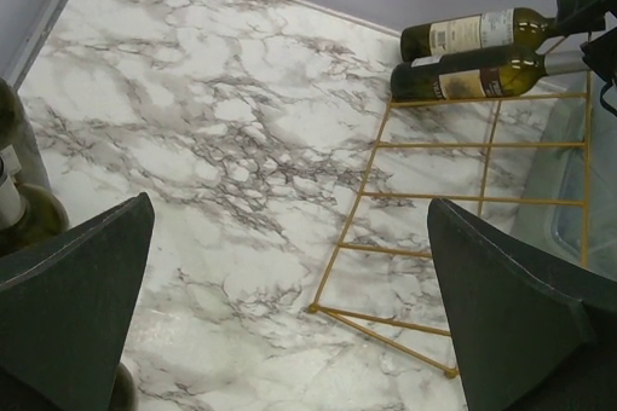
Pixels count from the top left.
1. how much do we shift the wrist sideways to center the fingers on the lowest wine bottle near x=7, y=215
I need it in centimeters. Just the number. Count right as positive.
-18
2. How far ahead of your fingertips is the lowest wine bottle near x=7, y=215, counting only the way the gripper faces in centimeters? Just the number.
8
